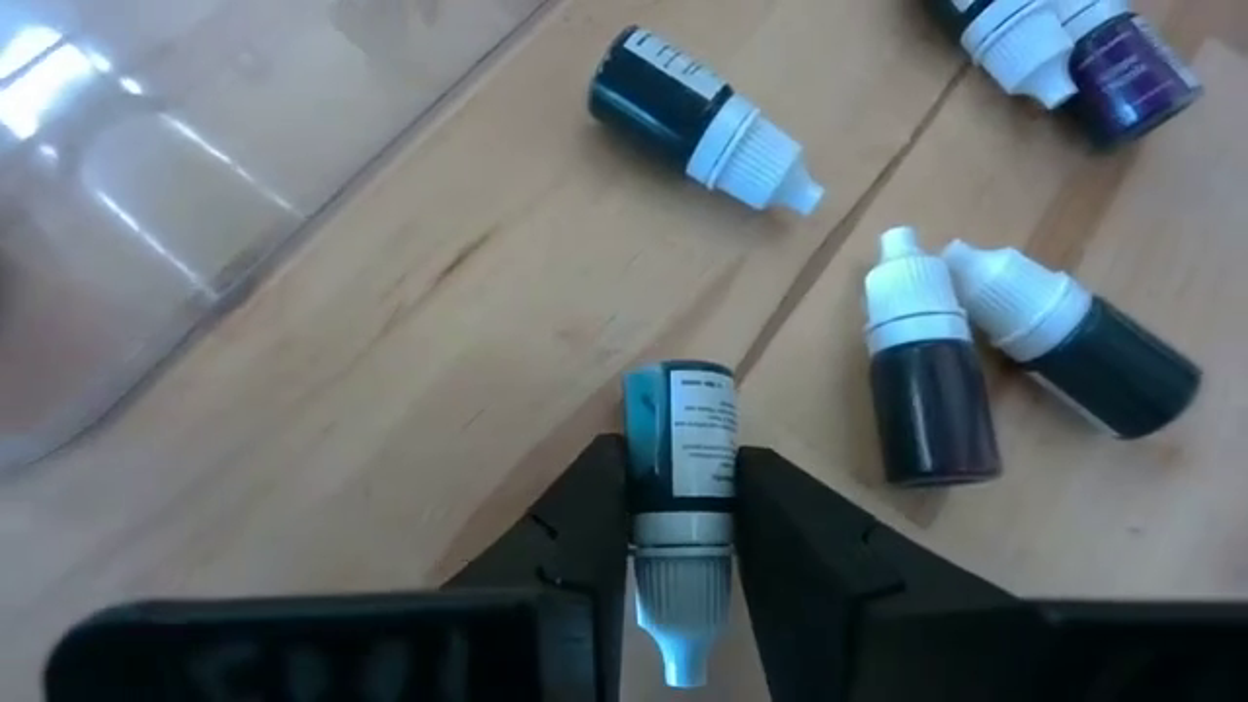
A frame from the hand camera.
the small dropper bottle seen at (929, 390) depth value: 4 inches
